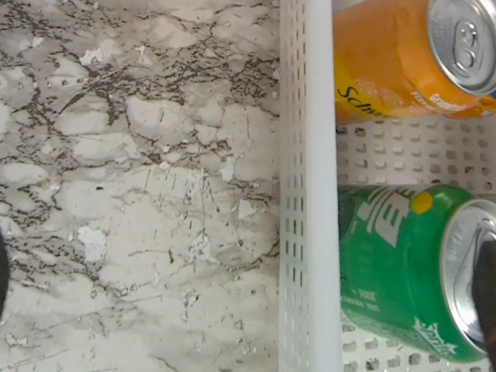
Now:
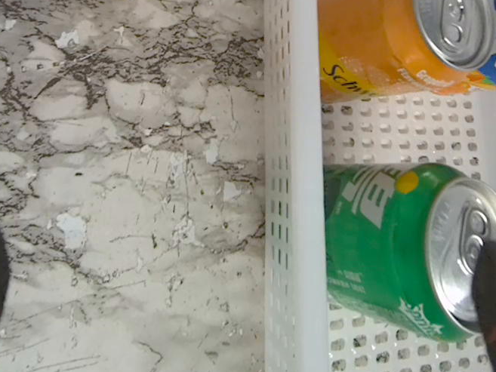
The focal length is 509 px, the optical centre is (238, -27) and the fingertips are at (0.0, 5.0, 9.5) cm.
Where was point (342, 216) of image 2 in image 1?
[357, 236]
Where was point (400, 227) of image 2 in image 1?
[414, 247]
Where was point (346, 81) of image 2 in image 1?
[361, 103]
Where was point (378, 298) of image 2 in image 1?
[392, 317]
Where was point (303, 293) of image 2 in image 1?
[317, 308]
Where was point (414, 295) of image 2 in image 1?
[428, 314]
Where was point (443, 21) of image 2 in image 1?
[456, 46]
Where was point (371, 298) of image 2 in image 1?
[385, 317]
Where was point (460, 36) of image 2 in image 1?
[472, 61]
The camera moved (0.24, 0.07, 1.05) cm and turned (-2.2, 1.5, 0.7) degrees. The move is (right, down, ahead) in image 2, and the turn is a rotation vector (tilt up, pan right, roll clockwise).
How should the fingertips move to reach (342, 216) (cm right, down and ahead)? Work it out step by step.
In image 1: (357, 236)
Lens distortion: small
With the camera's turn undone = (357, 236) rotated by (2.2, -1.5, -0.7) degrees = (344, 209)
Disparity in y = 209 - 216 = -7 px, too small to triangulate
Depth ≈ 23.3 cm
Right of the camera ≈ 4.7 cm
Down from the camera ≈ 10.4 cm
From the fingertips = (right, down, depth) - fingertips = (4.7, 10.4, 23.3) - (0.0, 5.0, 9.5) = (4.7, 5.4, 13.8) cm
Is that point where the fingertips would close? no
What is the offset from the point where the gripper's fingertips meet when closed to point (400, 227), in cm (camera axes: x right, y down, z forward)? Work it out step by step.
In image 1: (414, 247)
Lens distortion: small
With the camera's turn undone = (414, 247) rotated by (2.2, -1.5, -0.7) degrees = (399, 218)
Disparity in y = 218 - 227 = -9 px, too small to triangulate
Depth ≈ 20.4 cm
Right of the camera ≈ 6.5 cm
Down from the camera ≈ 9.5 cm
From the fingertips = (right, down, depth) - fingertips = (6.5, 9.5, 20.4) - (0.0, 5.0, 9.5) = (6.5, 4.5, 10.9) cm
Is that point where the fingertips would close? no
